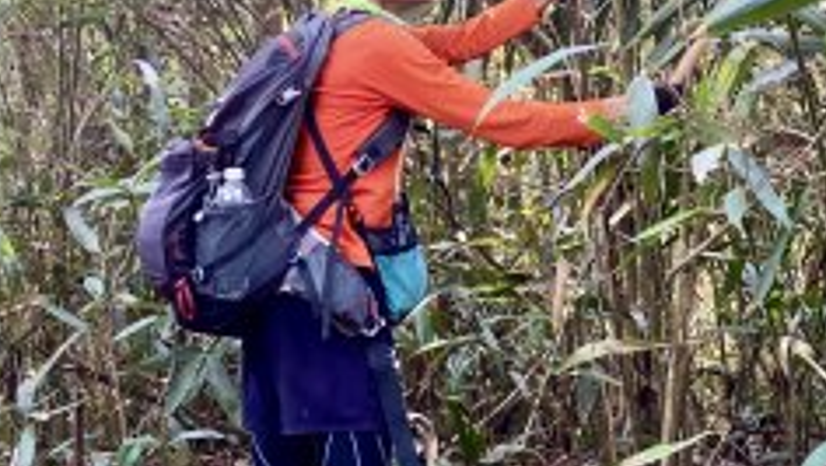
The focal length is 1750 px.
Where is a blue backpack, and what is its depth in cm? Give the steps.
Pixel: (243, 187)
Edges: (180, 324), (341, 15)
Size in pixels = √((341 − 180)² + (324 − 15)²) = 348 px
True size ≈ 60.4 cm
Distance from the camera = focal length × true size / size in pixels = 1750 × 60.4 / 348 = 303.7 cm
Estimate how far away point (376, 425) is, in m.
3.084
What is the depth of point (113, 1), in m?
4.038
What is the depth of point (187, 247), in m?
3.046
